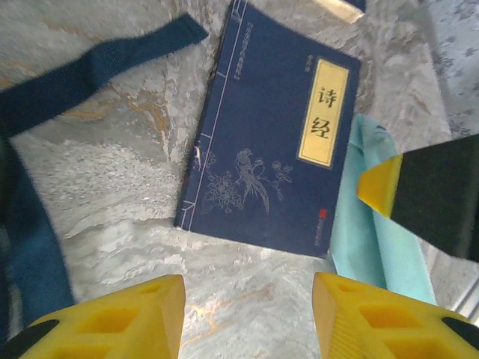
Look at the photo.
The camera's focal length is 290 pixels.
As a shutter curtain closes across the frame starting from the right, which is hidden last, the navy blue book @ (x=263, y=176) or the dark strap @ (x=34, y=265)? the dark strap
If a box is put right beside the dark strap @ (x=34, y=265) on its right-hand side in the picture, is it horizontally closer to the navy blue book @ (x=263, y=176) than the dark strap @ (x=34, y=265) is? yes
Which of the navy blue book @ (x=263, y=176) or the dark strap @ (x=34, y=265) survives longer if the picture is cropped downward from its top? the dark strap
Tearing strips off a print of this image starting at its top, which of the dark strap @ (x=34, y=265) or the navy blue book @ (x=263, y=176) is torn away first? the navy blue book
